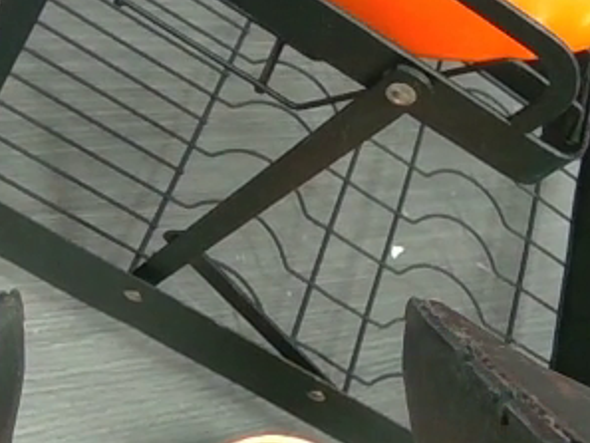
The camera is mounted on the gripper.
From the camera, how far is the point at column 322, row 235, in cm? Roughly is fine. Answer: 48
From the camera, how far is the point at column 102, row 253, in cm? Roughly is fine. Answer: 41
From the camera, how far is the point at column 412, row 207, in cm? Roughly is fine. Answer: 52
From the camera, how far is the point at column 555, row 318, in cm? Roughly is fine. Answer: 54
From the camera, how far is the point at column 374, row 390, in cm? Roughly is fine. Answer: 46
From the camera, how far is the point at column 205, row 380, in cm? Roughly is fine. Answer: 43
What's the camera's distance to the point at column 213, row 390, in cm? Roughly is fine. Answer: 43
What distance separates the point at column 412, row 207 from the point at column 205, row 380, in cm? Roughly is fine. Answer: 17
